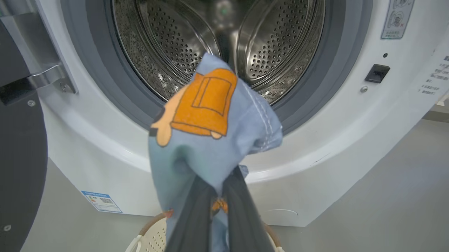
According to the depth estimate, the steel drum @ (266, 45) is 0.442 m from the camera.
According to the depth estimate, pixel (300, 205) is 0.371 m from the camera.
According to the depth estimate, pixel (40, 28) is 0.157 m from the camera.
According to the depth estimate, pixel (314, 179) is 0.307 m from the camera.
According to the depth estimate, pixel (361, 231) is 0.468 m from the camera.
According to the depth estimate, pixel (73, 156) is 0.276 m from the camera.
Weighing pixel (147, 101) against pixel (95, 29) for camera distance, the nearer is pixel (95, 29).
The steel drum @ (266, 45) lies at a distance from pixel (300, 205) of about 0.396 m.
